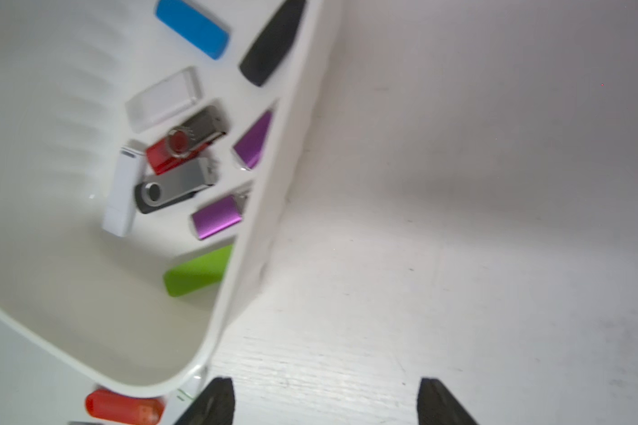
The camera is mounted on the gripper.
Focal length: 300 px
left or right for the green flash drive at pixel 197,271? left
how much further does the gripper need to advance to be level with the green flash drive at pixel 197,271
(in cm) 9.8
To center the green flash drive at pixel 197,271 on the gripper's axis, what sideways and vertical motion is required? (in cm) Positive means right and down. -7.8, 2.5
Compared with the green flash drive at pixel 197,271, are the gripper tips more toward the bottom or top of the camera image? bottom
